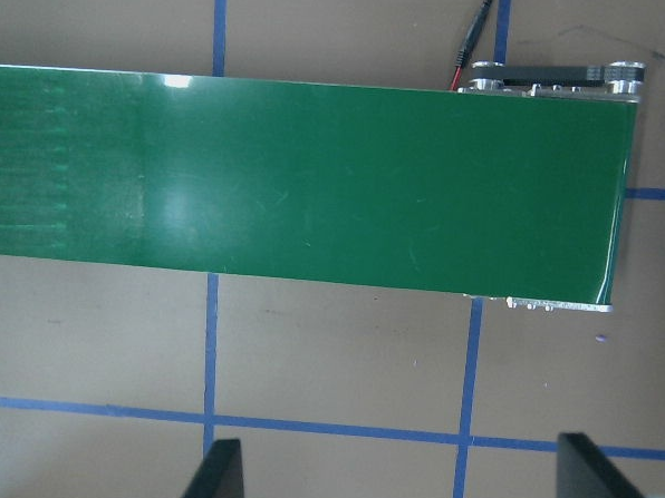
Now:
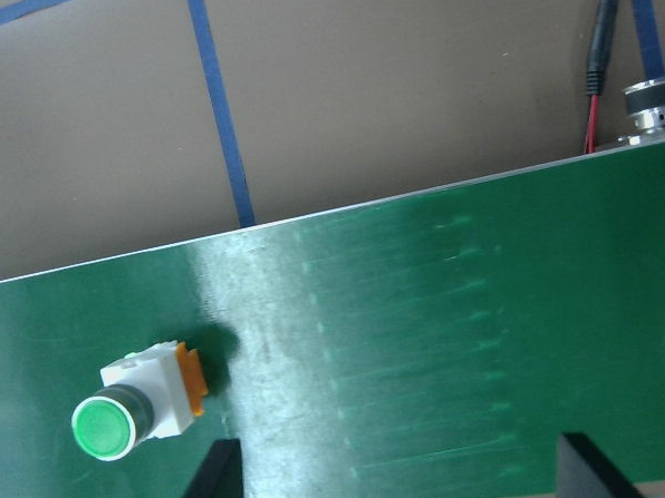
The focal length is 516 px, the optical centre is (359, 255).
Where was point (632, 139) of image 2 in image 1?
[459, 89]
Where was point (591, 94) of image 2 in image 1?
[458, 66]
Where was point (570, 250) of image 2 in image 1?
[409, 143]
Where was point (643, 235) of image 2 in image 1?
[450, 145]
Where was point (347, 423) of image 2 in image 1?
[252, 218]
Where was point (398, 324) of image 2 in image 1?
[300, 163]
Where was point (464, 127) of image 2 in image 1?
[378, 63]
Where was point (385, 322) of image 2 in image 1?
[292, 159]
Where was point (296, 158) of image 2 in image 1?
[263, 51]
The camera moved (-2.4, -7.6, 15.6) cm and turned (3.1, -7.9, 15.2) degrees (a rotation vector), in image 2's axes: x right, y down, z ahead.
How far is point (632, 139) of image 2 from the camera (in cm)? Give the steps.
Match in image 1: (459, 89)
Lens distortion: small
Corrected for the turn = (459, 89) rotated by (-3.1, 7.9, -15.2) degrees = (487, 84)
Parallax in x = 487 - 632 = -145 px
Pixels from centre = 487 - 359 = 128 px
Depth = (focal length × move right - pixels from centre × move ahead) / parallax = (516 × (-2.4) - 128 × 15.6) / (-145) = (-1238.4 - 1996.8) / (-145) = -3235.2 / (-145) = 22.3 cm
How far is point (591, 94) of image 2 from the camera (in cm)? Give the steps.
Match in image 1: (458, 66)
Lens distortion: small
Corrected for the turn = (458, 66) rotated by (-3.1, 7.9, -15.2) degrees = (480, 63)
Parallax in x = 480 - 591 = -111 px
Pixels from centre = 480 - 359 = 121 px
Depth = (focal length × move right - pixels from centre × move ahead) / parallax = (516 × (-2.4) - 121 × 15.6) / (-111) = (-1238.4 - 1887.6) / (-111) = -3126 / (-111) = 28.2 cm
